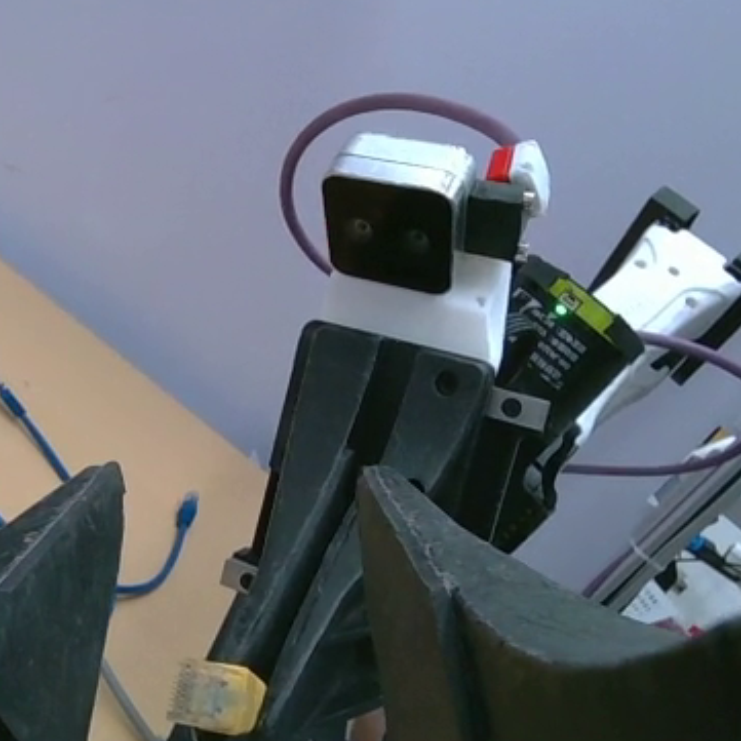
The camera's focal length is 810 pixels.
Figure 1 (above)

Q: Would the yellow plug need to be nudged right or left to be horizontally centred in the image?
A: right
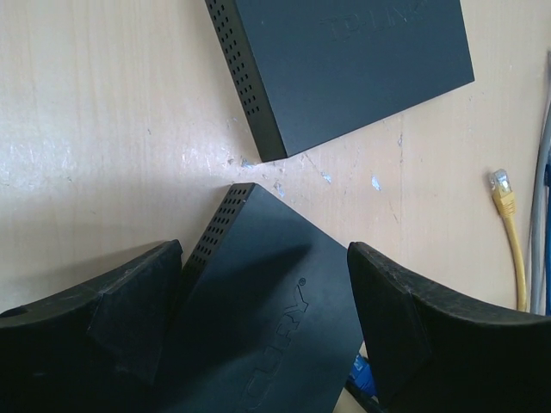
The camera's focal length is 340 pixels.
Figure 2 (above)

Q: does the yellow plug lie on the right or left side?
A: right
